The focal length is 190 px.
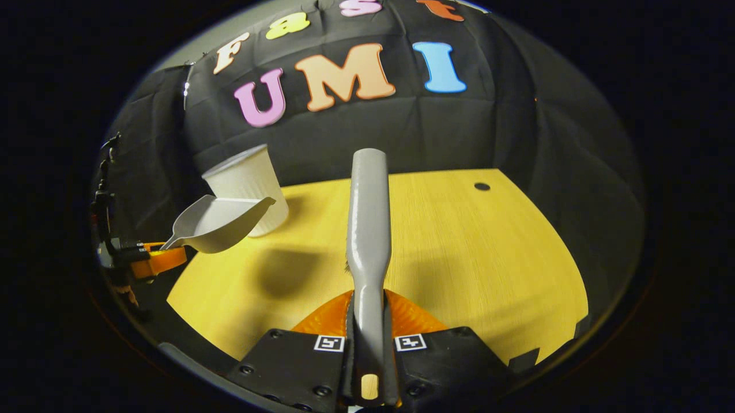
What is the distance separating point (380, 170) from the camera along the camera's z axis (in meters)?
0.14

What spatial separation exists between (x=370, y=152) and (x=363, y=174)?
0.03 m

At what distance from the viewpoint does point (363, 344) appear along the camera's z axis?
7.7 centimetres

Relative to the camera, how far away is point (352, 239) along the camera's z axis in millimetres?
115

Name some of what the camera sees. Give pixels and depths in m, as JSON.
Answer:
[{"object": "broom", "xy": [368, 230], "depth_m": 0.118}]

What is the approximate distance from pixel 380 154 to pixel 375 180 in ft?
0.10

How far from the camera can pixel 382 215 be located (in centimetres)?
12.4

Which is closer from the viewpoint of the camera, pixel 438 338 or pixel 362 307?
pixel 438 338

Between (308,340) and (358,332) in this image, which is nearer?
(308,340)

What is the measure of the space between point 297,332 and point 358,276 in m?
0.05

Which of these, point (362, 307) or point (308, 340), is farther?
point (362, 307)

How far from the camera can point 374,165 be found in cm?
14.4

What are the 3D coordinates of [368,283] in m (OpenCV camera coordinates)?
(0.000, 0.052, 0.102)

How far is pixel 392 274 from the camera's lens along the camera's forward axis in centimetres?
27.0

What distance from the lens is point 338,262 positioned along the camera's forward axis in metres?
0.31

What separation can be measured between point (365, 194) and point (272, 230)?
37.8 cm

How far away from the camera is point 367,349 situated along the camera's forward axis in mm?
74

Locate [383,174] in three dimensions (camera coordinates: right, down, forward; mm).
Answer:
(12, -29, 142)
